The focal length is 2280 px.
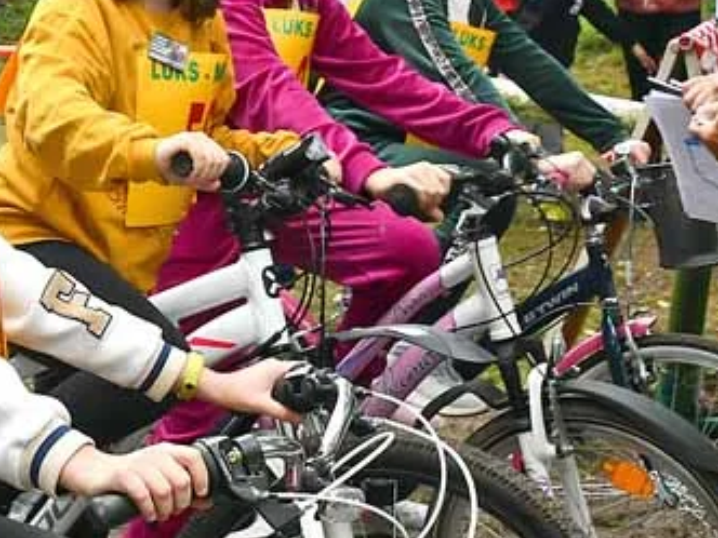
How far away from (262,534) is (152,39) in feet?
5.08

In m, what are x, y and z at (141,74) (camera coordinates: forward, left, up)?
(4.56, 0.44, 0.39)

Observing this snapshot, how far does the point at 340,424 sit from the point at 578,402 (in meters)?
1.43

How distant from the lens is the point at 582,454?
4644 mm

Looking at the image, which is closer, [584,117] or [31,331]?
[31,331]

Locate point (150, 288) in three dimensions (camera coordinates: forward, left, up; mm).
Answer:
(4698, 429, -40)

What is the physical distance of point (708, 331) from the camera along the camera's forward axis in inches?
333

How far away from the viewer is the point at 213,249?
4.89m

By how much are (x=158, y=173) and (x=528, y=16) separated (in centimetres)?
542

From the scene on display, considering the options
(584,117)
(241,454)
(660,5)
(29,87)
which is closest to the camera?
(241,454)

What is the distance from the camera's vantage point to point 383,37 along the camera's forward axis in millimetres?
5462

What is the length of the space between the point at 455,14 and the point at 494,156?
0.84 meters

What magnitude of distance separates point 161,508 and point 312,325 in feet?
6.13

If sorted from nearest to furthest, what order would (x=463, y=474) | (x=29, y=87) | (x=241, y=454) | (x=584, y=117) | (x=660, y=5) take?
(x=241, y=454), (x=463, y=474), (x=29, y=87), (x=584, y=117), (x=660, y=5)

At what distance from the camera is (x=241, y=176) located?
4096mm

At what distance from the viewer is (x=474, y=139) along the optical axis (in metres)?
5.15

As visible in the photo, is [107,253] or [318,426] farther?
[107,253]

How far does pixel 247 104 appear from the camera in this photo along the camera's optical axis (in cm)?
490

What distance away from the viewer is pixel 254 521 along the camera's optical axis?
11.9 ft

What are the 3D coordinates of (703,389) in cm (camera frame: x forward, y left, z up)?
(551, -83, -29)

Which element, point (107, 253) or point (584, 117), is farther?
point (584, 117)

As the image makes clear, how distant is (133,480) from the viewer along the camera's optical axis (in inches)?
111

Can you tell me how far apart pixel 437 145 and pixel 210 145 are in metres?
1.26
